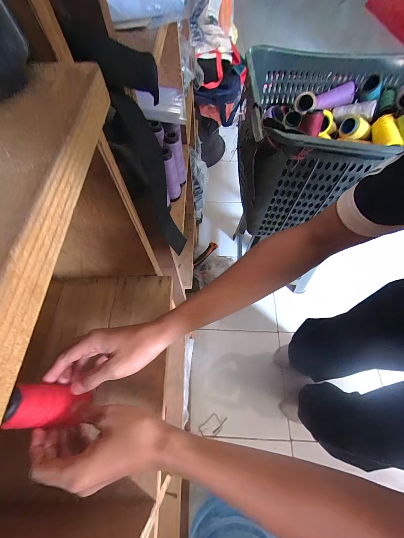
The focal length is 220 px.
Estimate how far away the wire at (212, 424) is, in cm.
87.1
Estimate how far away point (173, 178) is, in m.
0.470
